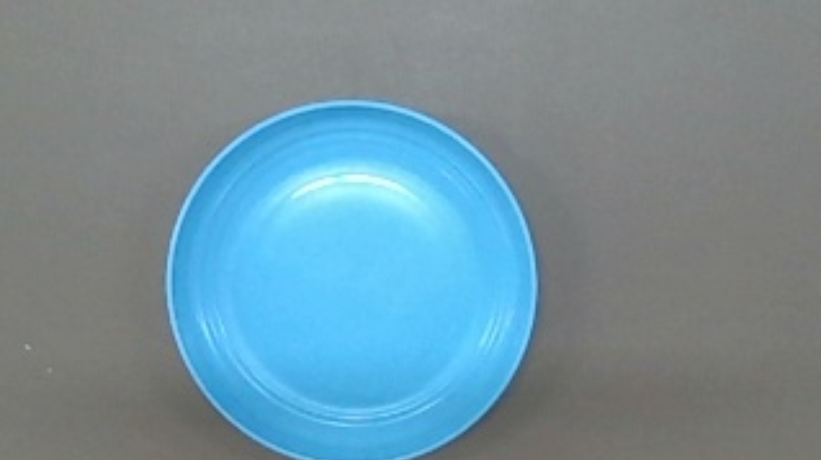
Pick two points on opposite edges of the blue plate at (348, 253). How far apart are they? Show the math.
Physical span: about 19.6 cm
Edges: (168, 283), (536, 283)
Apparent span = 536 - 168 = 368 px
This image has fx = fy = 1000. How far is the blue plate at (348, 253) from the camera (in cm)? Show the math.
Depth = focal length * physical span / apparent span = 1000 * 19.6 / 368 = 53.3 cm
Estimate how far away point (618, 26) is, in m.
0.531
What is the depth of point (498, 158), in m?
0.543
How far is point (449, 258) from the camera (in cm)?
54.5
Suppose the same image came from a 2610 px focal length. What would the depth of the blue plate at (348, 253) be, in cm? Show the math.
Depth = focal length * physical span / apparent span = 2610 * 19.6 / 368 = 139.0 cm
